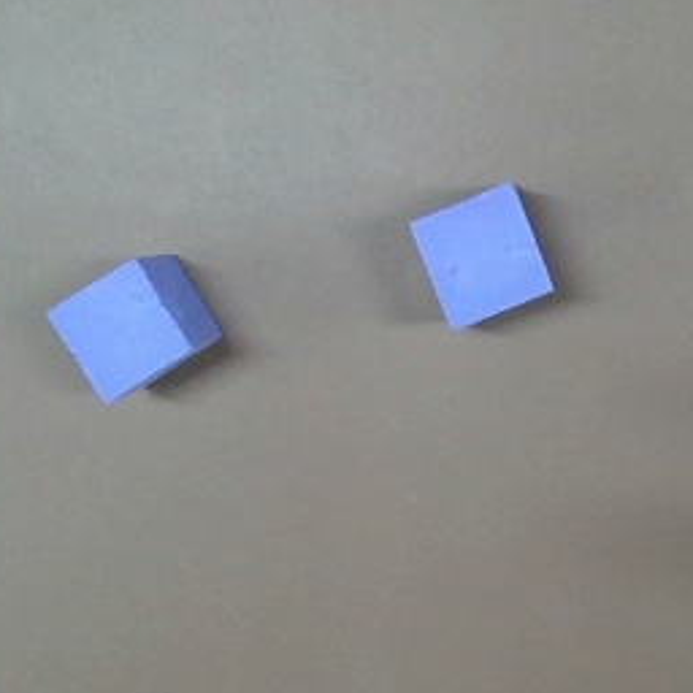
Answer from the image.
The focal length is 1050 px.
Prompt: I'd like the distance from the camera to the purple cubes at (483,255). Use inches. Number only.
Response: 21.9

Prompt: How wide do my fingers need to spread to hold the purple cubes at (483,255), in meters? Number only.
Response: 0.060

